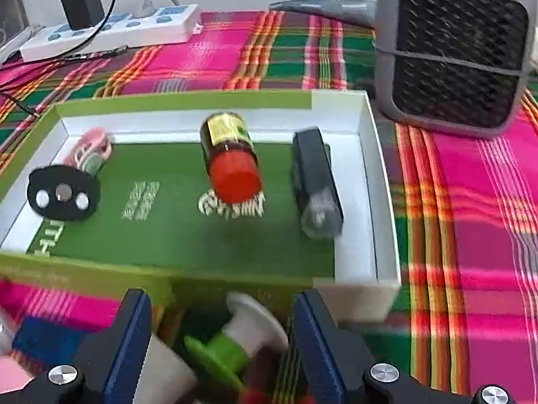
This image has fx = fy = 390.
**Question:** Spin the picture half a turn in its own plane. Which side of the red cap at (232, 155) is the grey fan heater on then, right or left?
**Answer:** Left.

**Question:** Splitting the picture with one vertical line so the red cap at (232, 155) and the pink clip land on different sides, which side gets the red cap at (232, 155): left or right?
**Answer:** Right.

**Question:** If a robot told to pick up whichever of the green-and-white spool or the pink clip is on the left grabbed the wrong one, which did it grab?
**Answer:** The green-and-white spool.

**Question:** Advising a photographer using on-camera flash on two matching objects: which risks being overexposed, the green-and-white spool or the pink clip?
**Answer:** The green-and-white spool.

